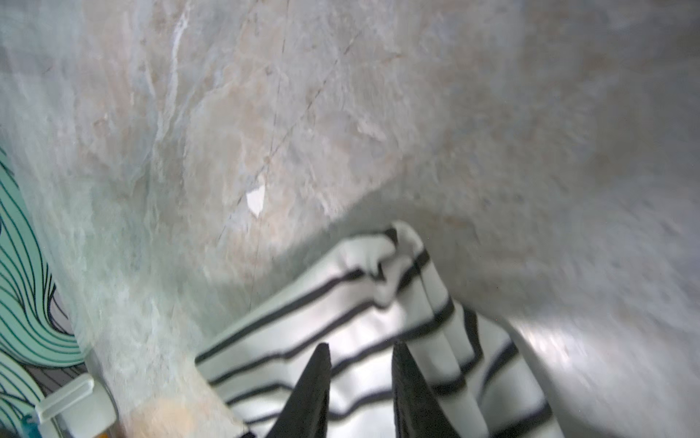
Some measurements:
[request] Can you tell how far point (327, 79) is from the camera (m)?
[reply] 0.112 meters
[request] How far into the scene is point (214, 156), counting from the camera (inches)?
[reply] 6.3 inches
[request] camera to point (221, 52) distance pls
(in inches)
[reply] 5.5 inches
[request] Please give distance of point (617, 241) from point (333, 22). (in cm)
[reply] 13.0 centimeters
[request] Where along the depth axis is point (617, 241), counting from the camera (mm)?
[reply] 78 millimeters
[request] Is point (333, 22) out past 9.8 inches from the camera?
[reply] No
